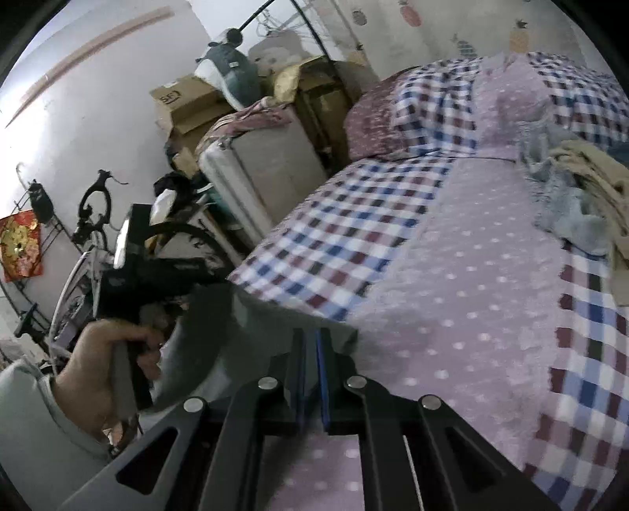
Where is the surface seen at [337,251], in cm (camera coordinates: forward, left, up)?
(37.4, -4.2, 3.3)

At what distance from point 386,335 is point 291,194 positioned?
787 millimetres

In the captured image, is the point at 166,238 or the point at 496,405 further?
the point at 166,238

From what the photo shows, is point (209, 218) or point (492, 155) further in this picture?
point (209, 218)

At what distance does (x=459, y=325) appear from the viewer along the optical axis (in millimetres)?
202

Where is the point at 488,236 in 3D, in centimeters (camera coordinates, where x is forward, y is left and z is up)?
(25.4, -23.6, 4.8)

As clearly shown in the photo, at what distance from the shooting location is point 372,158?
58.3 cm

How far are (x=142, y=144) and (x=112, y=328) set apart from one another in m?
1.497

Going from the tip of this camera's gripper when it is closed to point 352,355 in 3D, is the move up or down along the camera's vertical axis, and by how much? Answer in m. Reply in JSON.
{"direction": "down", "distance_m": 0.046}

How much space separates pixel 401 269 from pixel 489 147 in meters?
0.410

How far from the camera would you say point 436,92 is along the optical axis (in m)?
0.398

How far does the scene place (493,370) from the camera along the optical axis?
0.152 m

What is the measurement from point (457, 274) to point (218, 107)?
1.275 m

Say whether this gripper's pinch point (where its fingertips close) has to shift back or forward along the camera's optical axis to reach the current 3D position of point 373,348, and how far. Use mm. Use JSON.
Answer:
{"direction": "forward", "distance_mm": 97}

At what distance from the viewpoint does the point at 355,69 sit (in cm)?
85.5

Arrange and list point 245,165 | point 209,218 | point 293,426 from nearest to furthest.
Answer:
point 293,426, point 245,165, point 209,218

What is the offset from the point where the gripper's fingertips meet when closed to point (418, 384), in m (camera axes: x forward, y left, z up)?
(0.048, -0.092, -0.059)

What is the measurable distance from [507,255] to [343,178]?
0.433m

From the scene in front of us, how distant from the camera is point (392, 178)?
1.566 feet

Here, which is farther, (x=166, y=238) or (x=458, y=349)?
(x=166, y=238)

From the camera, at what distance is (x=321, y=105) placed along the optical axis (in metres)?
0.868

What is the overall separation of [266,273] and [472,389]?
0.343 m

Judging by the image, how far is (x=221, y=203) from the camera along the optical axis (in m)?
1.139

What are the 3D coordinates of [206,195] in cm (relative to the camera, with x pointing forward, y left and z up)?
(114.4, 54.5, 40.5)

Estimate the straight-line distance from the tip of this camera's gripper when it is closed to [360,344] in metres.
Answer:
0.124

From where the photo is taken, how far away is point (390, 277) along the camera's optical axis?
289 millimetres

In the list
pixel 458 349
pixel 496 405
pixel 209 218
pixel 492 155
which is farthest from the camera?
pixel 209 218
